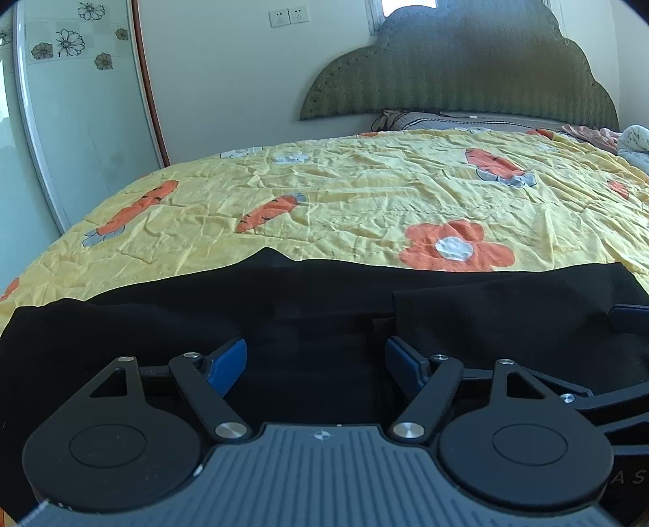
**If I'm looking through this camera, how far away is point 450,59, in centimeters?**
107.2 cm

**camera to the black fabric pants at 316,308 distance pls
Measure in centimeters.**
18.6 cm

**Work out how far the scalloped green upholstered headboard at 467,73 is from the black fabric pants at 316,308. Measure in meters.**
1.522 m

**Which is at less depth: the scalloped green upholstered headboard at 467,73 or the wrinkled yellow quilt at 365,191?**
The wrinkled yellow quilt

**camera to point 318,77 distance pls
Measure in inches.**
45.8 in

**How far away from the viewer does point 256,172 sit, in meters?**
0.474 m

